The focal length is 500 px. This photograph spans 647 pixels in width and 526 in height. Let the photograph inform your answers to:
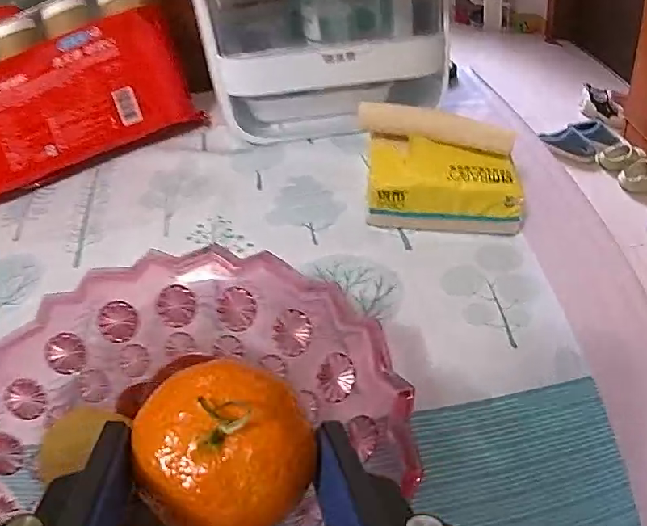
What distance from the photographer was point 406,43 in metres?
0.457

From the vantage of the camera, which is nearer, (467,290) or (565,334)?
(565,334)

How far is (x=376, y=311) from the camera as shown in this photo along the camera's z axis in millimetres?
370

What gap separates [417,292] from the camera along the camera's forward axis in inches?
14.97

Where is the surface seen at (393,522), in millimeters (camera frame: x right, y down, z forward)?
(14, 45, 79)

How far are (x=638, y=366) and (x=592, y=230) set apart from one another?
0.147 m

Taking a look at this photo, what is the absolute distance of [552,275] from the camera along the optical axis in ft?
1.270

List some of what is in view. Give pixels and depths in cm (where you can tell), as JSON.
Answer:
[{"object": "yellow tissue pack", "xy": [443, 180], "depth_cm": 39.4}, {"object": "white appliance", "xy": [326, 14], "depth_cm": 44.0}, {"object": "pink glass fruit bowl", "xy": [237, 313]}, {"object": "red package", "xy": [60, 111], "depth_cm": 47.8}]

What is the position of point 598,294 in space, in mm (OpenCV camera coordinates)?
(235, 21, 370)

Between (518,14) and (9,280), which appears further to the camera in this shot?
(518,14)

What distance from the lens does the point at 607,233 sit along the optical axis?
1.377ft

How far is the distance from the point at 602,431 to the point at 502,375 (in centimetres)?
8.6

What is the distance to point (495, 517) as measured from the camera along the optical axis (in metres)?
0.257

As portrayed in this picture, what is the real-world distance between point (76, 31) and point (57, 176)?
0.180 m

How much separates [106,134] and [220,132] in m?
0.134

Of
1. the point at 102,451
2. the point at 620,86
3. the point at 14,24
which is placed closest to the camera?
the point at 102,451

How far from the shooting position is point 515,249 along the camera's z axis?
0.409m

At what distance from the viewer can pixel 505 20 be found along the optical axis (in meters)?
2.812
